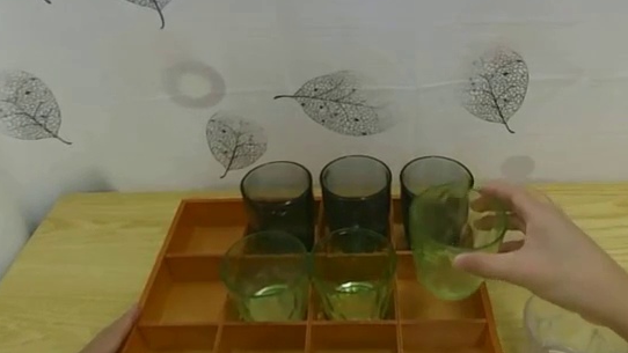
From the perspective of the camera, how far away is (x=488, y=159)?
0.694 meters

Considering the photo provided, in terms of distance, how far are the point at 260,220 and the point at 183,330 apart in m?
0.140

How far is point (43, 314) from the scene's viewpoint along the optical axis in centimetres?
63.0

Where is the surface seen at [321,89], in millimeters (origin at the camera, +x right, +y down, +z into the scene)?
(9, -113, 637)

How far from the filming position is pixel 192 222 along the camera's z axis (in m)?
0.698

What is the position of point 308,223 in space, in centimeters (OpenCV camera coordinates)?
(-0.5, 5.5, 60.7)

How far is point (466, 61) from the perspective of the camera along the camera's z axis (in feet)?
1.949

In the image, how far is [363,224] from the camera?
645 millimetres

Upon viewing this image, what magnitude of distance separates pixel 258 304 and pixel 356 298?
96 mm

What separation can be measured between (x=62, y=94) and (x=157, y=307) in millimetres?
309

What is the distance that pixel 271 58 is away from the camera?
0.614 m

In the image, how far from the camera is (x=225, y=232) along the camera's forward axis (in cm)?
70.8

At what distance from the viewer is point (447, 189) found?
0.514 meters

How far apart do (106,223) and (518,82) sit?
54.5 cm

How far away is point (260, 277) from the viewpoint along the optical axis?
0.608 metres

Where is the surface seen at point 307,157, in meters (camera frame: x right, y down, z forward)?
(-0.008, -0.027, 0.710)
